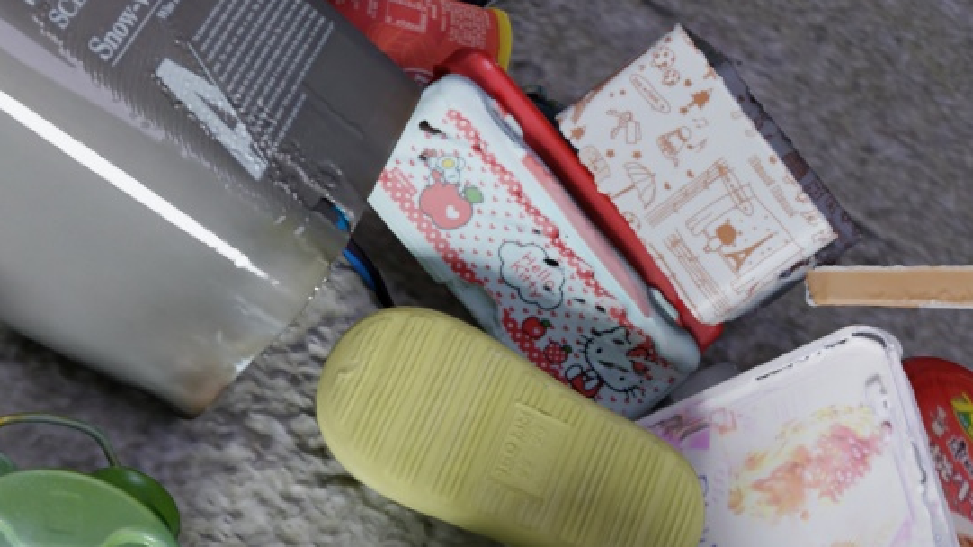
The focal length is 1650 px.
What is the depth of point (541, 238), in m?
0.801
